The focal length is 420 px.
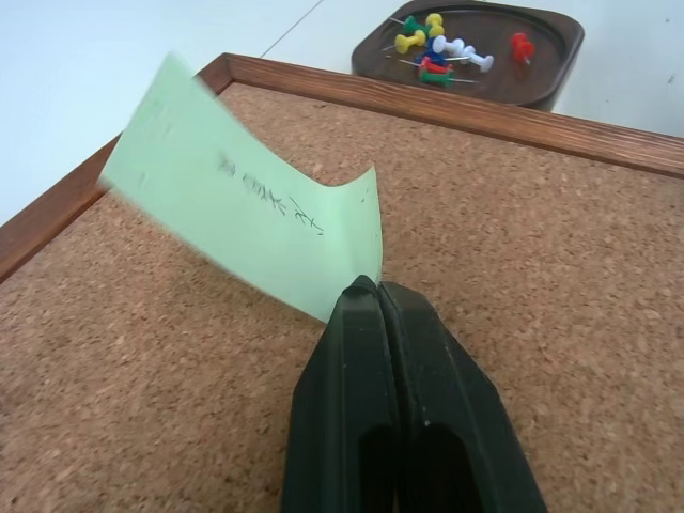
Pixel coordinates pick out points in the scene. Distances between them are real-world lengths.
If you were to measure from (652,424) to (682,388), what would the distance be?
0.038ft

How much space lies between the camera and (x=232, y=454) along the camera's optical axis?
3.41 inches

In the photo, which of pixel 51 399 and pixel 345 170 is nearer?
pixel 51 399

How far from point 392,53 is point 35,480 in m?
0.19

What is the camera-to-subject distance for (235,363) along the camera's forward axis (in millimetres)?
99

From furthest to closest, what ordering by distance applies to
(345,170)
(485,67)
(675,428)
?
(485,67), (345,170), (675,428)

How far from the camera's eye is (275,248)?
112 mm

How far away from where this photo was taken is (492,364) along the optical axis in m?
0.09

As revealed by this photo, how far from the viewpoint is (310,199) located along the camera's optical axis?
12.9cm

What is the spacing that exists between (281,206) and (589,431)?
3.53 inches

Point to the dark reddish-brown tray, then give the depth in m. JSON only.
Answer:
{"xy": [556, 64], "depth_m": 0.173}

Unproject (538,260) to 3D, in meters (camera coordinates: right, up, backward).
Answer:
(0.052, 0.000, -0.111)

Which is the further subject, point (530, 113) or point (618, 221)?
point (530, 113)

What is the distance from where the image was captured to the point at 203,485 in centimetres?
8.3

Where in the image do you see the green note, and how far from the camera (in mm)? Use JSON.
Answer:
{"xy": [247, 208], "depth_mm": 109}

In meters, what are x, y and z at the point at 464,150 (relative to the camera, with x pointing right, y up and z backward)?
(0.041, 0.037, -0.141)

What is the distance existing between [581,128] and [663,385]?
0.288ft

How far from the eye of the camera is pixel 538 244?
11.4 cm

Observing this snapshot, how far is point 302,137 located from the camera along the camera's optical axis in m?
0.15
